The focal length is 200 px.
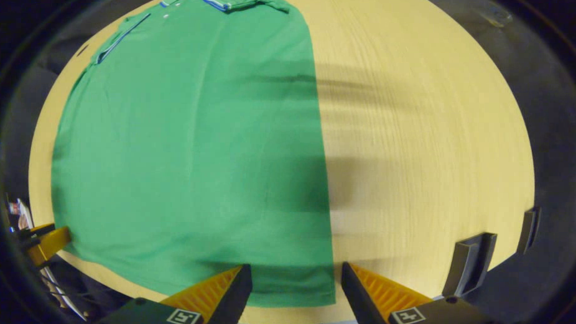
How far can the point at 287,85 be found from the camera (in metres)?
0.148

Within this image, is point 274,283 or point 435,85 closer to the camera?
point 274,283

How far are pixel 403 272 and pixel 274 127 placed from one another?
168mm

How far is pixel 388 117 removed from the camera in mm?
143

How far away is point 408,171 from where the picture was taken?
135 mm

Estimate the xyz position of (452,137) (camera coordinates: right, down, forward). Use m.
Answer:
(0.154, -0.032, 0.140)

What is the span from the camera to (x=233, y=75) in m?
0.150

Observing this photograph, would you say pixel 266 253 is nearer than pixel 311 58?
Yes

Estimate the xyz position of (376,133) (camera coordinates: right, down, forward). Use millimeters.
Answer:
(67, -26, 141)

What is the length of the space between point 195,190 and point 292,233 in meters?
0.078

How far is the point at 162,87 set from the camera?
0.150 m

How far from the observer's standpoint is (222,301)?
0.078m

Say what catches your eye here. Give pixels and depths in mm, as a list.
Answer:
- shirt (191, 134): 141 mm

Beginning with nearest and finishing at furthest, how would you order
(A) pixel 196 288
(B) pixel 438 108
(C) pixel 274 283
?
(A) pixel 196 288
(C) pixel 274 283
(B) pixel 438 108

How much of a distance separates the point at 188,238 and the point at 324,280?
0.109 m

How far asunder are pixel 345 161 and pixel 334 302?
0.425 ft

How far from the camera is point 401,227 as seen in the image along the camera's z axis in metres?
0.128

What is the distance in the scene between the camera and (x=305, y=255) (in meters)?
0.126
